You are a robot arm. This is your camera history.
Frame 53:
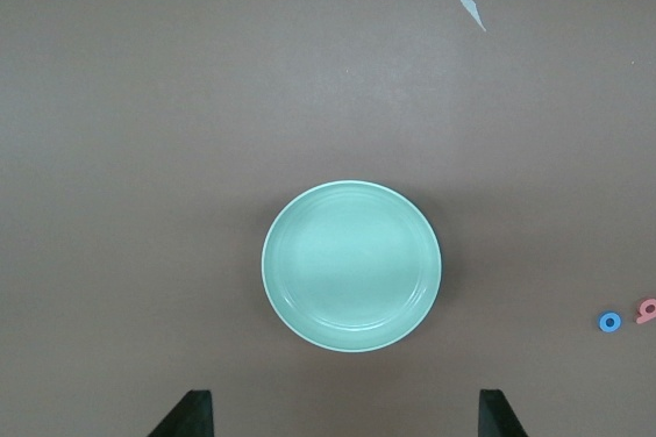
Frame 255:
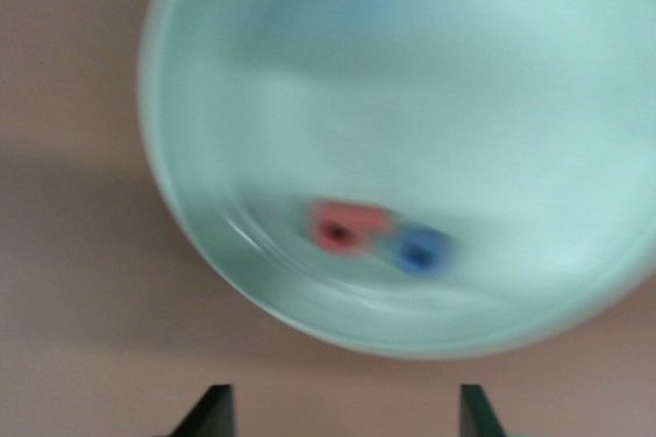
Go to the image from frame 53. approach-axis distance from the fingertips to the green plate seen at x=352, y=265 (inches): 14
